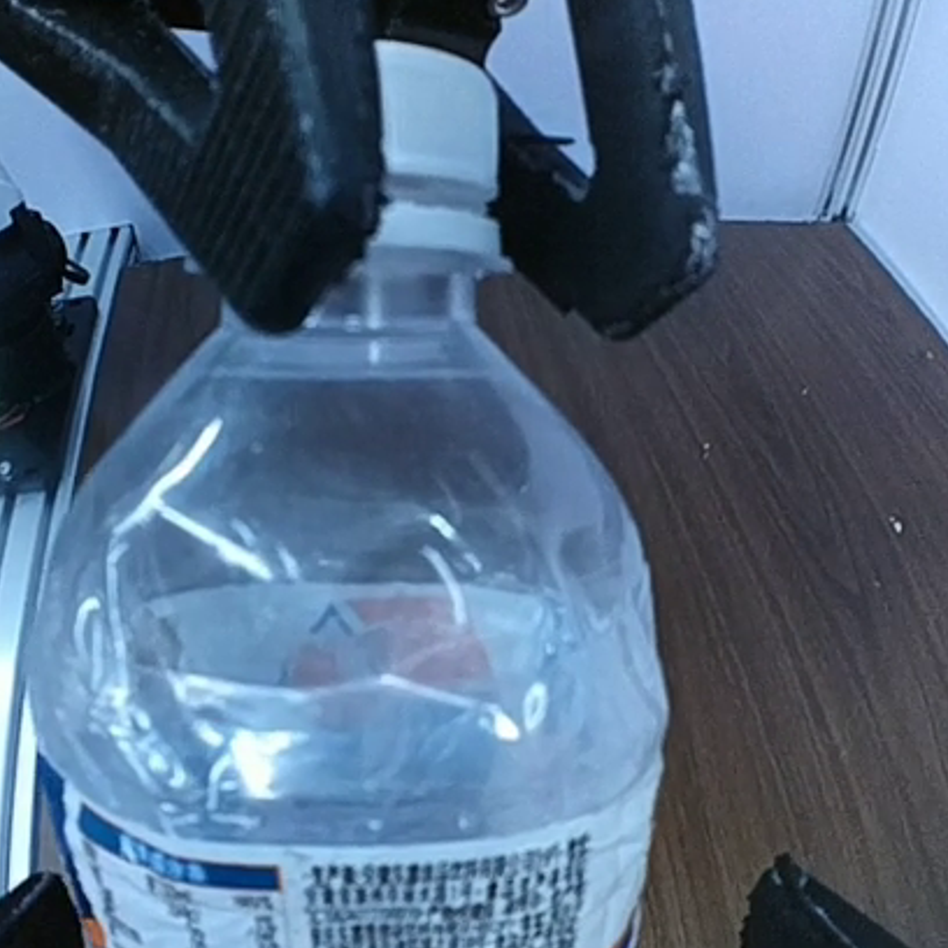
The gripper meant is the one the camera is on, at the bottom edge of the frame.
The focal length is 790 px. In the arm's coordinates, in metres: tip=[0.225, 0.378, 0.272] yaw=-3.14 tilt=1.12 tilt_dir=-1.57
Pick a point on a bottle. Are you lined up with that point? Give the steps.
Bottle: pixel (347, 686)
Spot straight below the gripper: (414, 931)
Gap right in the image ≈ -0.005 m
Gap up in the image ≈ 0.007 m
Image right, in the arm's axes = (cos(yaw), sin(yaw)) = (cos(-3.14), sin(-3.14)) = (-1.000, -0.002)
Image up, in the arm's axes = (-sin(yaw), cos(yaw)) = (0.002, -1.000)
Move = gap right × image right + gap up × image up = -0.005 × (-1.000, -0.002) + 0.007 × (0.002, -1.000) = (0.005, -0.007) m
New position = tip + move = (0.225, 0.378) + (0.005, -0.007) = (0.230, 0.371) m
Distance to move = √(0.005² + (-0.007)²) = 0.009 m
Lined up (within 0.02 m)? 0.009 < 0.02, so yes
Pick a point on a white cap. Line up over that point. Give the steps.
White cap: pixel (440, 108)
Spot straight below the gripper: (414, 931)
Gap right in the image ≈ 0.003 m
Gap up in the image ≈ 0.047 m
Image right, in the arm's axes = (cos(yaw), sin(yaw)) = (cos(-3.14), sin(-3.14)) = (-1.000, -0.002)
Image up, in the arm's axes = (-sin(yaw), cos(yaw)) = (0.002, -1.000)
Move = gap right × image right + gap up × image up = 0.003 × (-1.000, -0.002) + 0.047 × (0.002, -1.000) = (-0.003, -0.047) m
New position = tip + move = (0.225, 0.378) + (-0.003, -0.047) = (0.222, 0.331) m
Distance to move = √((-0.003)² + (-0.047)²) = 0.047 m
Lined up already (within 0.02 m)? 0.047 ≥ 0.02, so no
